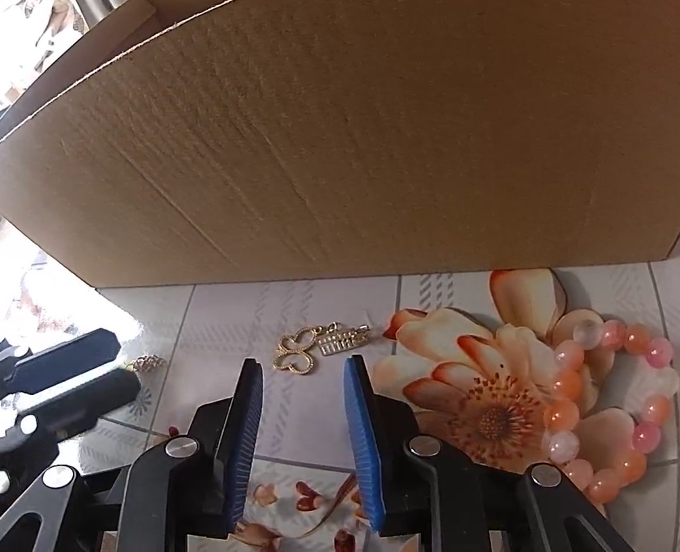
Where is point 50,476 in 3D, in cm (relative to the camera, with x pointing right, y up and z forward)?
(-5.8, -4.2, 5.9)

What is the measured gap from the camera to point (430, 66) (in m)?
0.071

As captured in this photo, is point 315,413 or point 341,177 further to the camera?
point 315,413

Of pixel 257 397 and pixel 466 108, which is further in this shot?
pixel 257 397

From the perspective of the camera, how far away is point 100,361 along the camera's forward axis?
15.8cm

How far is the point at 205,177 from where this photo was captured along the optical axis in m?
0.111

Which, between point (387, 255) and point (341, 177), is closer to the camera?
point (341, 177)

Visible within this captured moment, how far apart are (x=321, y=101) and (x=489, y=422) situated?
0.328ft

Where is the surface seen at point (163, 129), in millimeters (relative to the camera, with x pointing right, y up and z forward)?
(-46, 39, 94)

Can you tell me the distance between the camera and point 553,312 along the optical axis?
0.397 feet

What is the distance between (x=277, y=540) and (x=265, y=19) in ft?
0.465

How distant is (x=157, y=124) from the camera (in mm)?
92

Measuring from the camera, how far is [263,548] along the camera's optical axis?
4.23 inches

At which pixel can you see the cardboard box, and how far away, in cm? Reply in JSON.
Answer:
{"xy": [390, 119], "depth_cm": 8.5}

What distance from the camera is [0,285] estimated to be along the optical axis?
131.3cm

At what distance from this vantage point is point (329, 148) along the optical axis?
0.096 m

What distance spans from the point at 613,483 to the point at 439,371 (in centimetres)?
6.9

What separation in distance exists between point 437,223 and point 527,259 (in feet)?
0.124
